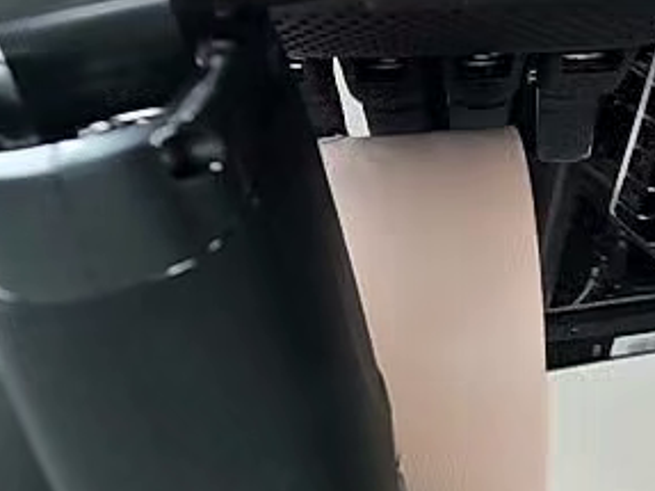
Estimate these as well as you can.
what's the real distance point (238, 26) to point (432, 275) 0.050 m.
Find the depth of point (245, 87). 0.062 m.
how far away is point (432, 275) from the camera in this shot 0.101 m.
